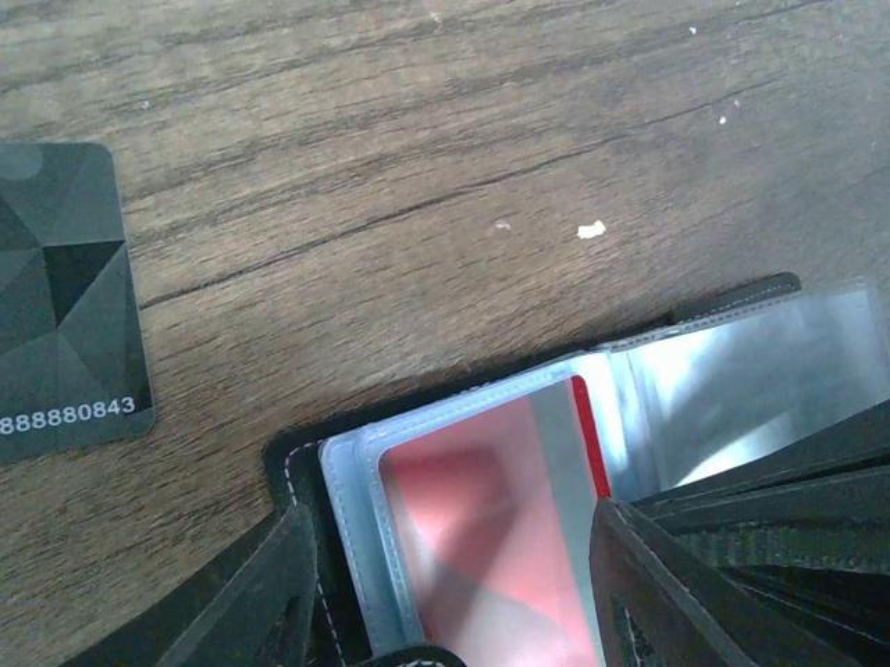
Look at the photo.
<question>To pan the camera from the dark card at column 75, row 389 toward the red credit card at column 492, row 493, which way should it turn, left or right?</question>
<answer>Right</answer>
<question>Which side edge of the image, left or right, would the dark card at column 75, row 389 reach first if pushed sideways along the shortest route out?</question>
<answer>Left</answer>
